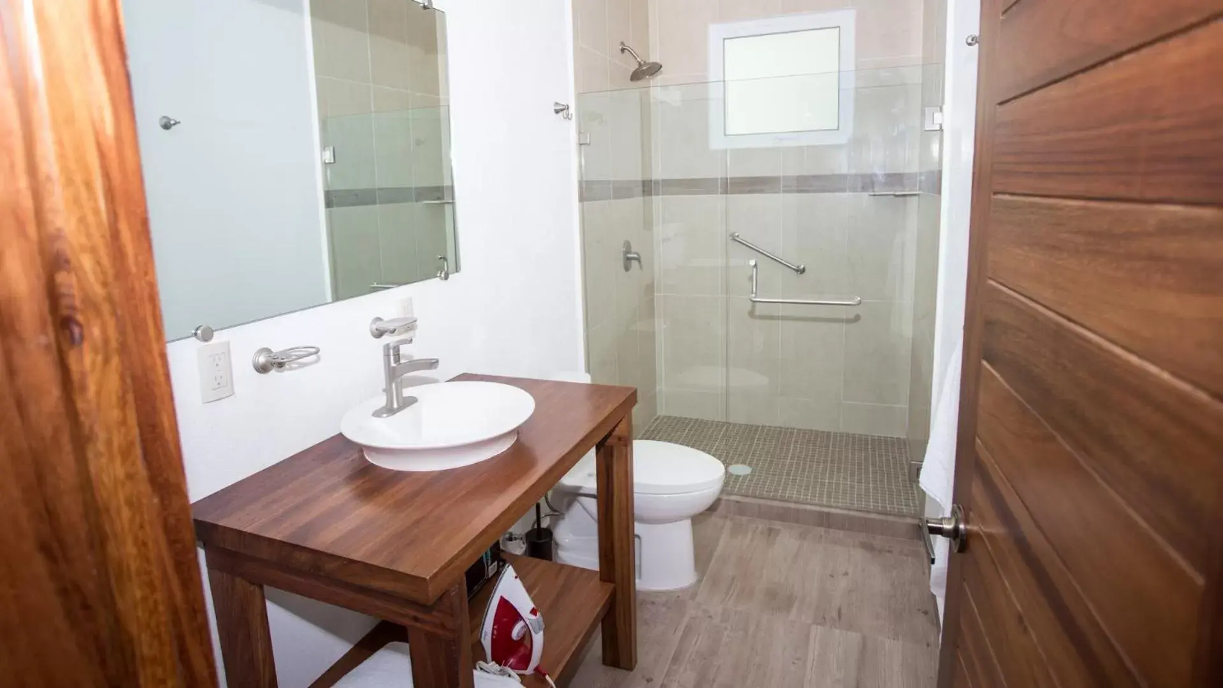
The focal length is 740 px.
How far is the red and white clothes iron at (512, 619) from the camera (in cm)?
167.6
